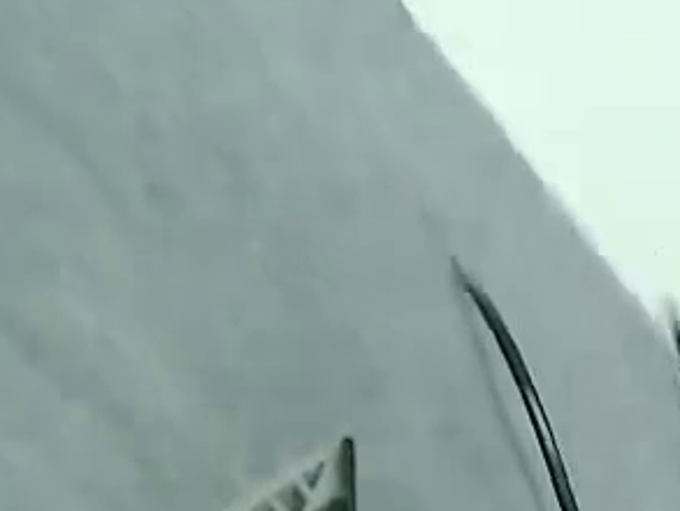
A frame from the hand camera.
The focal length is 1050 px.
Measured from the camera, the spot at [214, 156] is 310 millimeters away.
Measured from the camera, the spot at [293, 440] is 275 millimeters away.
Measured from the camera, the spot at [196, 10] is 339 millimeters away.
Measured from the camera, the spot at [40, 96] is 272 millimeters away.
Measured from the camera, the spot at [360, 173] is 362 millimeters away.
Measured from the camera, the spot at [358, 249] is 338 millimeters away.
